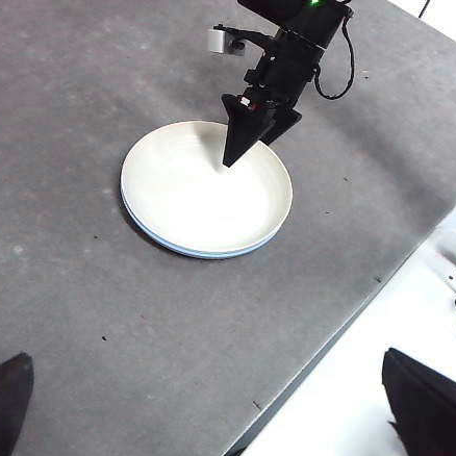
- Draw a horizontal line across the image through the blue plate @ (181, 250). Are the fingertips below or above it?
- below
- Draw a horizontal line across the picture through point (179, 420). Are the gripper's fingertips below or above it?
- above
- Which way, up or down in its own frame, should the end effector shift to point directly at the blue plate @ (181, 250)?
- down
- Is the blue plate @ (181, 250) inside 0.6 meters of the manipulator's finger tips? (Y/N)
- Y
